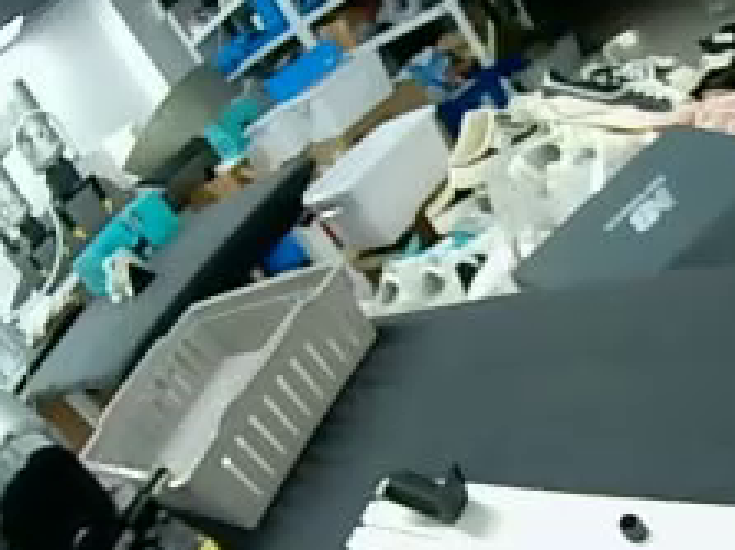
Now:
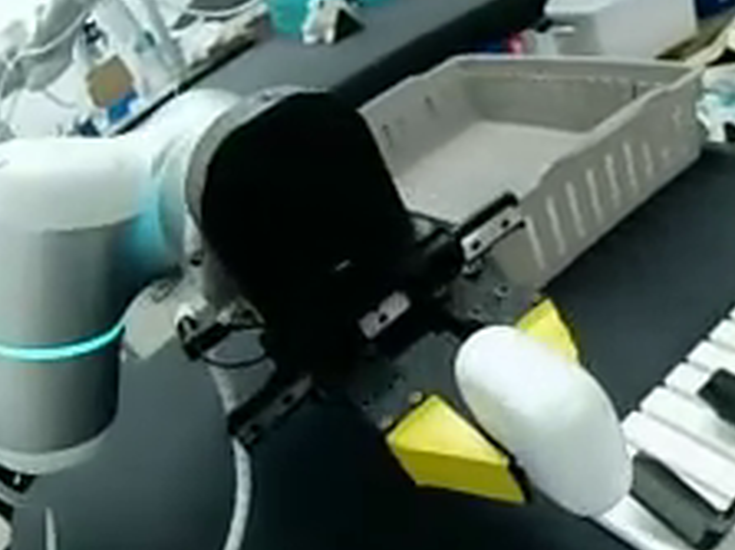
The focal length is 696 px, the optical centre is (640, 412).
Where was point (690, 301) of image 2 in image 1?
[359, 485]
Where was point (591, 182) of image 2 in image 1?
[271, 405]
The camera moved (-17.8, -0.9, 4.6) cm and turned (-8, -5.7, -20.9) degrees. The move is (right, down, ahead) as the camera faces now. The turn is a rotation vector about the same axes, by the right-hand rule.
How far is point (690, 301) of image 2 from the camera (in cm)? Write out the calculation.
Same point in image 1: (359, 485)
Lens distortion: too large to triangulate
Depth by eye ~ 43.4 cm
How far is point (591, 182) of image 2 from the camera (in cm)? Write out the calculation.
Same point in image 1: (271, 405)
Lens distortion: too large to triangulate
Depth by eye ~ 46.7 cm
